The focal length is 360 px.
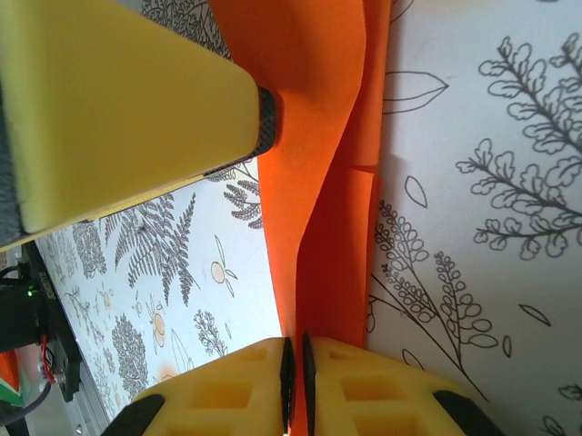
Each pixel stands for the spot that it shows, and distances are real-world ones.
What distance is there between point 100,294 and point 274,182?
0.20m

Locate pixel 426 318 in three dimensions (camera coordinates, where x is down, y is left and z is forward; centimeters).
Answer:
(2.1, -2.7, 7.3)

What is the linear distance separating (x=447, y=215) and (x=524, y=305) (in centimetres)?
2.0

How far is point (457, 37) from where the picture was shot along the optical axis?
0.204 feet

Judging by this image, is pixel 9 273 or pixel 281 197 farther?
pixel 9 273

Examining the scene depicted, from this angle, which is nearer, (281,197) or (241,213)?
(281,197)

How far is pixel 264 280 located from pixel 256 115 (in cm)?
5.7

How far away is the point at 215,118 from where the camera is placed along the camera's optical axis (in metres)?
0.06

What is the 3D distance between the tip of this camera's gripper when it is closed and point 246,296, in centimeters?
3.1

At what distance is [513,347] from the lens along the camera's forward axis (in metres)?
0.06

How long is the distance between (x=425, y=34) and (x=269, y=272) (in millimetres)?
73

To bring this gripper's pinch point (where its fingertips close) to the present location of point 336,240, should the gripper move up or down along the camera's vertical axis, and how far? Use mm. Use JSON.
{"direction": "up", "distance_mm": 30}

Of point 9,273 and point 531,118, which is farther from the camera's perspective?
point 9,273

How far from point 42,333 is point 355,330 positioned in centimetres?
39.6

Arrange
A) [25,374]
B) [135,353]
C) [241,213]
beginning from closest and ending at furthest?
[241,213] → [135,353] → [25,374]

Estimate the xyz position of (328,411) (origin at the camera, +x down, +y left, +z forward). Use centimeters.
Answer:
(3.2, -0.6, 5.8)

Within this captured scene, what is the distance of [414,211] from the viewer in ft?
0.24

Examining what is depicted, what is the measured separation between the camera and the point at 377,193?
0.254ft

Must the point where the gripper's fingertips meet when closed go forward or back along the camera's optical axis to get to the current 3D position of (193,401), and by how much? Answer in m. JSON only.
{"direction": "back", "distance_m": 0.031}

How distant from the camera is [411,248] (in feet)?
0.24

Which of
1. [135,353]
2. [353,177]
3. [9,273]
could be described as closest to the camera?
[353,177]

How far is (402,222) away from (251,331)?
6.8 cm

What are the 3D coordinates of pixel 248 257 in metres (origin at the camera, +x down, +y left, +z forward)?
(0.013, 0.014, 0.114)

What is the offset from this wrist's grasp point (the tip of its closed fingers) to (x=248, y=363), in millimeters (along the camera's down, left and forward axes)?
(-5, 11, -19)

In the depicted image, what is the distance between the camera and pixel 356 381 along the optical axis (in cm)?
7.0

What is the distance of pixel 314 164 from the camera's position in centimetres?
8.3

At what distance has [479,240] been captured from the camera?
6.4cm
